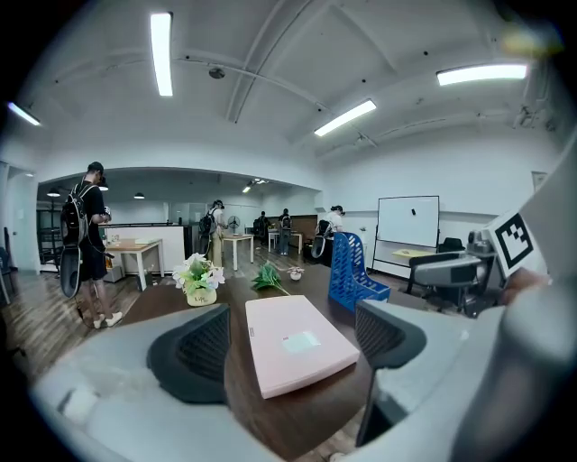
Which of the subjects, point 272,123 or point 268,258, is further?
point 268,258

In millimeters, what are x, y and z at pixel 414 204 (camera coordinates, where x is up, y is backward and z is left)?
(555, -1928, -2160)

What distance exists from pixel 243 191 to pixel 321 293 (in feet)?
17.854

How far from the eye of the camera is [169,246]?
204.0 cm

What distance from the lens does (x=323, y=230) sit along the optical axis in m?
2.613

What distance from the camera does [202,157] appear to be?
218.1cm

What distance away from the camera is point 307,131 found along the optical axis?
262.1cm

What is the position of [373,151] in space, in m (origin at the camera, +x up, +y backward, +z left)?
(1.929, -2.556, -1.838)

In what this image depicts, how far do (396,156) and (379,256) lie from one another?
2144 millimetres

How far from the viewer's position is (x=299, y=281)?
774 millimetres

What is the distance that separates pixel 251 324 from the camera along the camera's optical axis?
1.120ft

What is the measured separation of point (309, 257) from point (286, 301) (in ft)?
11.456

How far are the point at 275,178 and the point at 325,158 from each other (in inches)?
68.81

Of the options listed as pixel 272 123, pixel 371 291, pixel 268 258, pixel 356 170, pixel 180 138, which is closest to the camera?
pixel 371 291

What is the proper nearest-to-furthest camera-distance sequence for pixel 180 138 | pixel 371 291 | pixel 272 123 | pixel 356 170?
pixel 371 291 < pixel 180 138 < pixel 272 123 < pixel 356 170

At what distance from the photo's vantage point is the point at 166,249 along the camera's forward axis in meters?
2.014

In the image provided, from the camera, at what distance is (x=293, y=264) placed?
3417mm

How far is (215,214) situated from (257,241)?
13.491ft

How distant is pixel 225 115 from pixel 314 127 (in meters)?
1.947

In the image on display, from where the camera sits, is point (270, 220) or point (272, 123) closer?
point (272, 123)

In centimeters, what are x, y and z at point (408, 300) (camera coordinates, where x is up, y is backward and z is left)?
(-31.6, -50.9, -56.5)

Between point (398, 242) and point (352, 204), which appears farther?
point (352, 204)

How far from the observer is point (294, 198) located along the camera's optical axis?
17.215ft

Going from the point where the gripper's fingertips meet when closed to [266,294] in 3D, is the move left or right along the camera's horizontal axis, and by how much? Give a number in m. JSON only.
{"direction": "left", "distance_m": 0.134}

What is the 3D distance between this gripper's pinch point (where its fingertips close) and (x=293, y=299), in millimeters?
435

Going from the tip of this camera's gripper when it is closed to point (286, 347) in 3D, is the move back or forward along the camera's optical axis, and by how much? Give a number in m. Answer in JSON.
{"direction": "forward", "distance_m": 0.156}

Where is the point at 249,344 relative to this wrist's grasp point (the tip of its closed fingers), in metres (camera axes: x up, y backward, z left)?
(-0.254, -0.204, 0.132)
